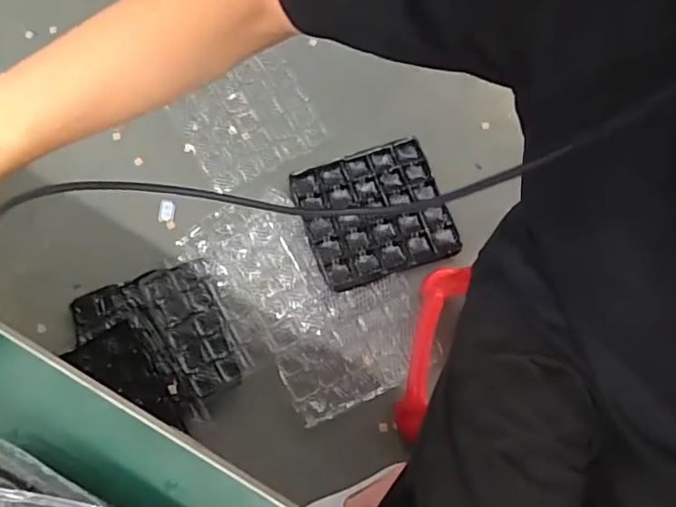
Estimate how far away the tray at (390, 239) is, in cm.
111.3
